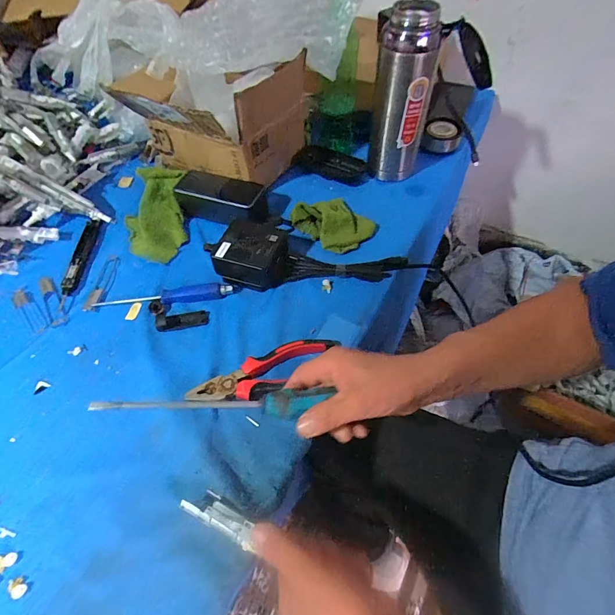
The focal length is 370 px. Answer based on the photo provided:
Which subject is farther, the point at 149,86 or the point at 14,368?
the point at 149,86

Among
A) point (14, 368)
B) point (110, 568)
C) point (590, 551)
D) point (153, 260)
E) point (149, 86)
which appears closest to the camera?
point (590, 551)

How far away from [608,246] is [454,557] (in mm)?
902

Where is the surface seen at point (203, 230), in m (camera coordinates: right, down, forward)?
(-0.155, -0.115, 0.546)

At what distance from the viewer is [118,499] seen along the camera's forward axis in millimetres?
349

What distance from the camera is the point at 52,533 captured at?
335mm

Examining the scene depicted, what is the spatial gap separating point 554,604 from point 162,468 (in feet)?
1.185

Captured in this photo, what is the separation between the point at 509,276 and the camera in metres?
0.991

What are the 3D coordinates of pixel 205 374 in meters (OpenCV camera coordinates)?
(-0.116, 0.076, 0.418)

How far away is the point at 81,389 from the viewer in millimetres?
414

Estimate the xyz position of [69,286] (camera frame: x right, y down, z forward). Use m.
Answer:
(-0.315, -0.027, 0.485)

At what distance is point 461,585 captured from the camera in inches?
15.60

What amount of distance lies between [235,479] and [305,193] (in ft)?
1.421

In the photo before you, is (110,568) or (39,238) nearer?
(110,568)

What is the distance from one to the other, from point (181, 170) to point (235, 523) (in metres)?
0.506

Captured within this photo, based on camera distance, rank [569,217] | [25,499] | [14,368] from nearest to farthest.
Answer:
[25,499] → [14,368] → [569,217]

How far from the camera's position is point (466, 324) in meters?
1.048

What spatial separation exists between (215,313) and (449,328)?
2.613 feet

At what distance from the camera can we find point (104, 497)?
352mm

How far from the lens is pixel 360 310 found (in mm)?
455

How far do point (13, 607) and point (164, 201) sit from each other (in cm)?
48.5

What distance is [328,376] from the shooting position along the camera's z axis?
0.333m

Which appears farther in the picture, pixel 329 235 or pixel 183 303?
pixel 329 235
